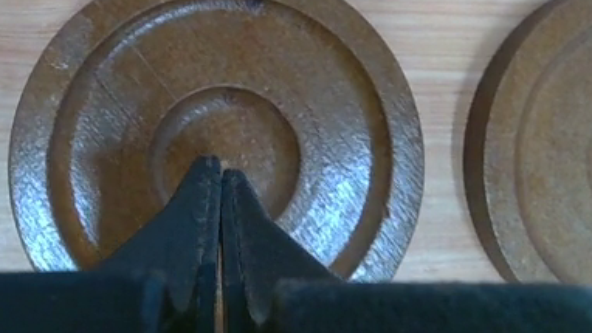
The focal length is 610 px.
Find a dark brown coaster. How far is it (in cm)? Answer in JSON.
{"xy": [217, 82], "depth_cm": 15.9}
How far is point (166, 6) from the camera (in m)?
0.155
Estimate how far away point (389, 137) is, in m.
0.163
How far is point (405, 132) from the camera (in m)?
0.163
